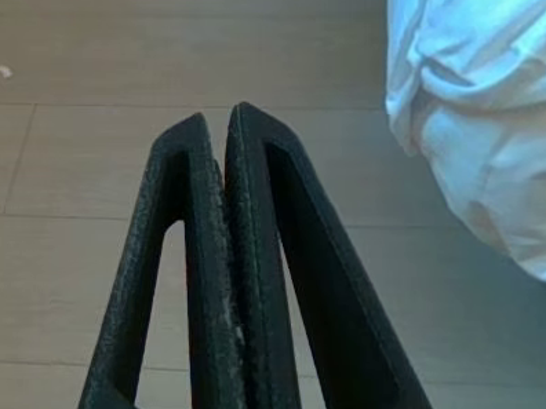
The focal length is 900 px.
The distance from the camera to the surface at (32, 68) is 122 centimetres.
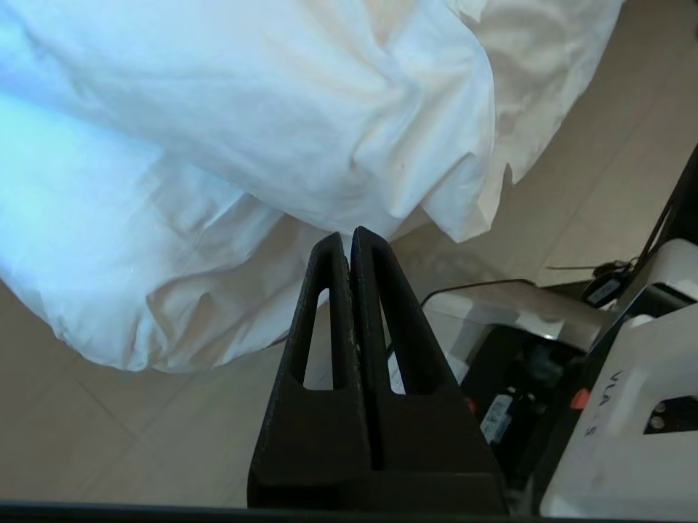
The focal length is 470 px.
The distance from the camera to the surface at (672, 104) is 113 centimetres.
